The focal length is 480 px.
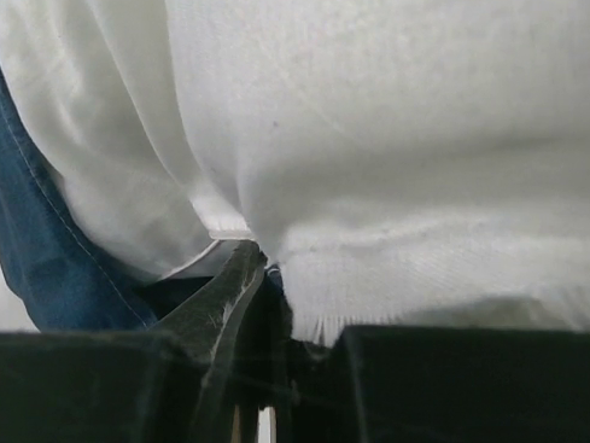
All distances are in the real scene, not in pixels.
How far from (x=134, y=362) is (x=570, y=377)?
0.03 meters

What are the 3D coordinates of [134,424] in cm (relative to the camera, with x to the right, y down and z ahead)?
(-1.0, 1.3, 3.0)

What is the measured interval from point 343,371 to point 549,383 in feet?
0.04

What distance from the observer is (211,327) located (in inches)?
3.12

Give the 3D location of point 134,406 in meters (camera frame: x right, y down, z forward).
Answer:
(-0.010, 0.012, 0.031)

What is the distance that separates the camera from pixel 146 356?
0.03 m

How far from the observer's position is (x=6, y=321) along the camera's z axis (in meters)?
0.54

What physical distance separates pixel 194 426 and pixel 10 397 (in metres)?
0.02

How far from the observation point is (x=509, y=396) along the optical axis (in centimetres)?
3.2

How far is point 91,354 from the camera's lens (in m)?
0.03

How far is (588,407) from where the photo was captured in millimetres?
32

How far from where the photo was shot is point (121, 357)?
33 millimetres

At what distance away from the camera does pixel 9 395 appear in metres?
0.03

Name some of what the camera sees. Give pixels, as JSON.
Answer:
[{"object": "pillowcase", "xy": [399, 86]}]
